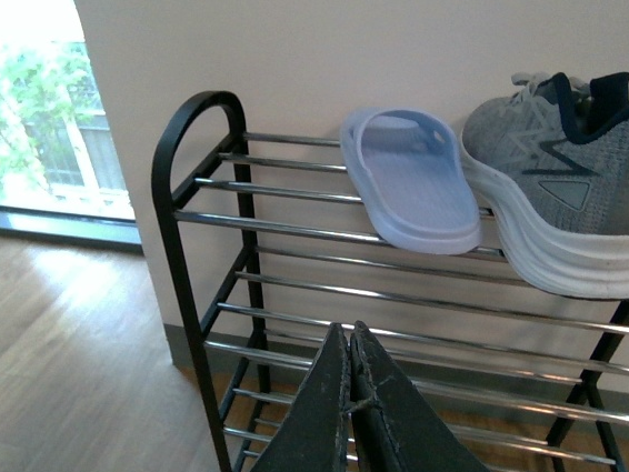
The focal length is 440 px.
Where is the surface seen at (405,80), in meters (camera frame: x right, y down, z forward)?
(0.096, -0.165, 0.469)

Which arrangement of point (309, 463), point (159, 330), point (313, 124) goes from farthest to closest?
point (159, 330) > point (313, 124) > point (309, 463)

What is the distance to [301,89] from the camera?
19.48 inches

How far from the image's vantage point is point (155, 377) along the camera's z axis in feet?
2.843

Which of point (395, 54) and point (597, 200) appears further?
point (395, 54)

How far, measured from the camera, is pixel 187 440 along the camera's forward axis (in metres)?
0.758

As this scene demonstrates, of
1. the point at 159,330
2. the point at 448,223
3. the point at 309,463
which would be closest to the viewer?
the point at 309,463

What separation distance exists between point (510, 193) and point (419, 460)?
0.932ft

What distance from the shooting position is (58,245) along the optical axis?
1.250 meters

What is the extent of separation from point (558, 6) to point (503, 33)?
0.050m

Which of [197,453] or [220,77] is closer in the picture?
[220,77]

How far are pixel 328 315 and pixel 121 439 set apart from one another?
42.9 centimetres

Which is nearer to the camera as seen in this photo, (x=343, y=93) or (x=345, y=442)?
(x=345, y=442)

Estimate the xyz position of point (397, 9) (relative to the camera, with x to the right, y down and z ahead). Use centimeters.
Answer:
(8.1, -22.3, 43.3)

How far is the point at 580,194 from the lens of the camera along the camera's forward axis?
9.90 inches

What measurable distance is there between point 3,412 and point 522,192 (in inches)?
37.38

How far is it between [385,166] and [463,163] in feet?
0.227

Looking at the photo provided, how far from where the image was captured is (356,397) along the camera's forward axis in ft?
0.270

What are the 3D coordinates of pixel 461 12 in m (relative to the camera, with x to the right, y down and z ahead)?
(0.142, -0.216, 0.425)

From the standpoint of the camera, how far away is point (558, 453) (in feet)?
1.857

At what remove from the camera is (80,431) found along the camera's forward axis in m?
0.775

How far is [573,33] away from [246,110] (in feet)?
1.136

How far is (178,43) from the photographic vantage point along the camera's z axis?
491 mm
